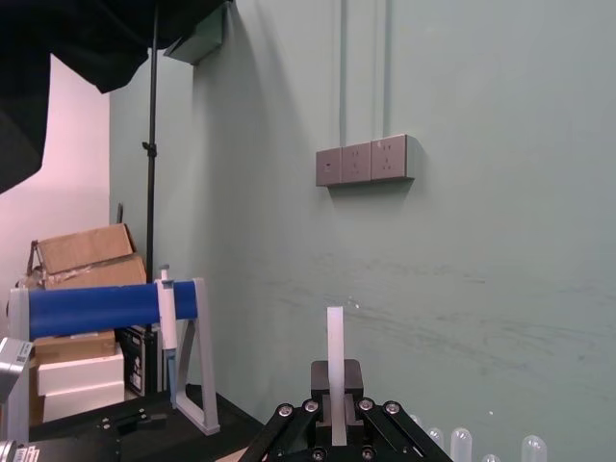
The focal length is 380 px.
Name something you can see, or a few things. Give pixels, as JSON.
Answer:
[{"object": "rod", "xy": [334, 351]}]

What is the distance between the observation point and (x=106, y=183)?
7.923ft

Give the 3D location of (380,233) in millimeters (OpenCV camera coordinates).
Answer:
(153, -8, 845)

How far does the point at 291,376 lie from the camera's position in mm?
1084

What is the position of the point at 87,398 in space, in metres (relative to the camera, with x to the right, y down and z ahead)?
(-0.918, 0.662, 1.534)

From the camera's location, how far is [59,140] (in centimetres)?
223.7

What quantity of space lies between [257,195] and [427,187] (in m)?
0.60

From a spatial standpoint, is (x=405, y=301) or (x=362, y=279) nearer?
(x=405, y=301)

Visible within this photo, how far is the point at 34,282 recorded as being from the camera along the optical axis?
5.737 ft

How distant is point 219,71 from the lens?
1.36 metres

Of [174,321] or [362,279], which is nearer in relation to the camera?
[174,321]

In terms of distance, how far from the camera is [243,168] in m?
1.26

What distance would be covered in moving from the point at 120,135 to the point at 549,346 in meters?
2.39

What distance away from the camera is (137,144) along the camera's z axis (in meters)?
2.06

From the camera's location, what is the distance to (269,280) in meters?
1.15

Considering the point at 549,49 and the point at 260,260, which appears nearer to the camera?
the point at 549,49

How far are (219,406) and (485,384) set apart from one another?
518mm

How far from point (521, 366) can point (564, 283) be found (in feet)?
0.52
